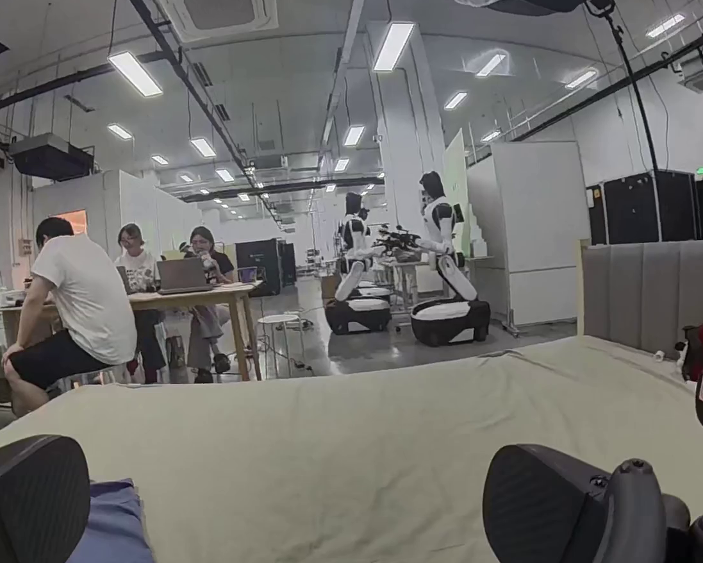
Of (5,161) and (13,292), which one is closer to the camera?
(13,292)

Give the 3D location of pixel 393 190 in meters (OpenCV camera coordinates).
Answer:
(0.758, -1.565, 6.190)

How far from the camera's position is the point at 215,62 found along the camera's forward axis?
6.158m

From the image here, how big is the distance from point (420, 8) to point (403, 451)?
22.757 ft

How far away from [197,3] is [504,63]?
7.082m

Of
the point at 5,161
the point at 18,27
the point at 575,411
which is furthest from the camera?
the point at 5,161

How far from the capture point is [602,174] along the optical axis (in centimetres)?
659.3

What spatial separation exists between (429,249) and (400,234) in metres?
0.286

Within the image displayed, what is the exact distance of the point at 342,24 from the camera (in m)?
5.494

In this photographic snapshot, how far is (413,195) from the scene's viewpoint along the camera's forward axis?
6147mm

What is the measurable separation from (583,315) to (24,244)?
855.4cm

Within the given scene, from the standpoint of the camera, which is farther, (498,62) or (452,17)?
(498,62)

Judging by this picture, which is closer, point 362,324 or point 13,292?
point 13,292

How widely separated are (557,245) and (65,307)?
3.832 meters

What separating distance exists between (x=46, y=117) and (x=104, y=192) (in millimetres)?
2503

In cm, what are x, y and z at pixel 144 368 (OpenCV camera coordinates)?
(-157.0, 69.1, 244.7)

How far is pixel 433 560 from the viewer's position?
386 millimetres

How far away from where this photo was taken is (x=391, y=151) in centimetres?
612.7

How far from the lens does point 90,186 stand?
589.9 centimetres

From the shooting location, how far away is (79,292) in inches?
52.00

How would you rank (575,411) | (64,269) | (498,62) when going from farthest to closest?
(498,62) > (64,269) > (575,411)

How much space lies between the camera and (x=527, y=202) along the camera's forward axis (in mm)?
3192

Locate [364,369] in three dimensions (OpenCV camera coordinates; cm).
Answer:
(11.0, 67.4, 278.3)
